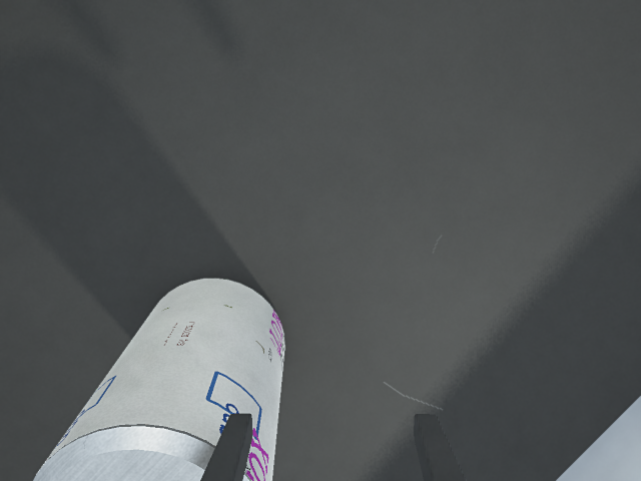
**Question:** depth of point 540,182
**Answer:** Estimated at 24.4 centimeters.

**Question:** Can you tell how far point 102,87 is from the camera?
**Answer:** Maybe 23.0 centimeters.

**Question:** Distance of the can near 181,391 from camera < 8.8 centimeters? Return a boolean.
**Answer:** False

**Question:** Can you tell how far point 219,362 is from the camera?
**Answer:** The camera is 18.0 centimeters from point 219,362.

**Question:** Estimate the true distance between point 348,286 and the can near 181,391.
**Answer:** It's about 11.4 centimeters.

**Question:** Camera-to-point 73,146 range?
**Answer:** 23.6 centimeters or so.

